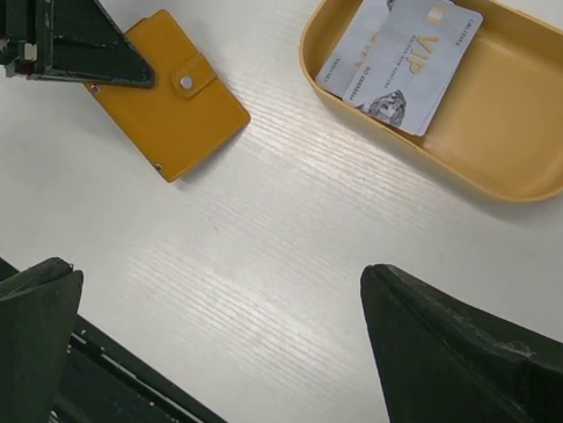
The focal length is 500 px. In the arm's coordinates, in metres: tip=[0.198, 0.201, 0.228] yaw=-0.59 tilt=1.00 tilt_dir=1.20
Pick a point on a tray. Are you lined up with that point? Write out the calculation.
Tray: at (532, 109)
Where the gripper would land if it went straight down: (323, 261)
Offset right in the image ≈ 0.138 m
Offset up in the image ≈ 0.100 m
Image right, in the arm's axes = (cos(yaw), sin(yaw)) = (cos(-0.59), sin(-0.59)) = (0.831, -0.556)
Image up, in the arm's axes = (-sin(yaw), cos(yaw)) = (0.556, 0.831)
Move = offset right × image right + offset up × image up = 0.138 × (0.831, -0.556) + 0.100 × (0.556, 0.831) = (0.170, 0.006) m
Target = tip + move = (0.198, 0.201) + (0.170, 0.006) = (0.368, 0.207) m
Length of the move = √(0.170² + 0.006²) = 0.170 m
Lined up (within 0.02 m)? 0.170 ≥ 0.02, so no
